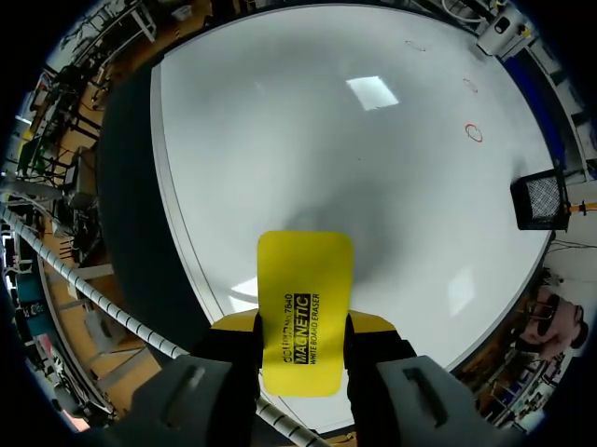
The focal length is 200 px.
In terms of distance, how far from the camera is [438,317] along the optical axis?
151 millimetres

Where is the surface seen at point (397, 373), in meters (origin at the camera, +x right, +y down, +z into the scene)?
(0.031, 0.048, 0.045)

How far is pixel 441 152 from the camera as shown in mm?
156

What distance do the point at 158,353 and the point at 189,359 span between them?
19.0cm

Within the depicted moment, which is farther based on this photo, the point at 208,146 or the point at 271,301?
the point at 208,146

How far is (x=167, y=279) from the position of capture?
14.9 centimetres

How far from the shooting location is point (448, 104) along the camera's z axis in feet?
0.52

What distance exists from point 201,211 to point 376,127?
0.566ft

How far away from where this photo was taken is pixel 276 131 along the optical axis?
0.504ft

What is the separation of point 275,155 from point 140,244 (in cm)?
16.3

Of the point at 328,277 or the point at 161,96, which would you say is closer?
the point at 328,277

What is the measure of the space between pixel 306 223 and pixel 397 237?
7.8 centimetres

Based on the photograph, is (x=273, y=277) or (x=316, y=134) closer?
(x=273, y=277)

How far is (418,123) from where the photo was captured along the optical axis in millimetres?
156

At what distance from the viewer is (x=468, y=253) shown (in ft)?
0.50

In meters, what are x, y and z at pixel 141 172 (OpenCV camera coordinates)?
(-0.174, -0.060, 0.152)

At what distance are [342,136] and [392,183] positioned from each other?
59 mm

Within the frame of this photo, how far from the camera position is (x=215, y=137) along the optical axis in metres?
0.15

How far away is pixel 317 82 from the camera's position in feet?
0.51

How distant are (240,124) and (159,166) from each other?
9.2cm

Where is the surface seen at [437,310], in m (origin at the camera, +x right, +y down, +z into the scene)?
(0.134, 0.083, 0.151)
